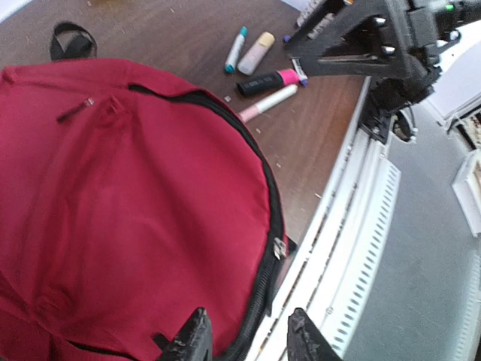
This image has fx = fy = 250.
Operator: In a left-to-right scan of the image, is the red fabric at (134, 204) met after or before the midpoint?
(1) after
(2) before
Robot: (2) before
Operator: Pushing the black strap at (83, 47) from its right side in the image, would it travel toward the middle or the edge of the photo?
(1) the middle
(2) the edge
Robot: (2) the edge
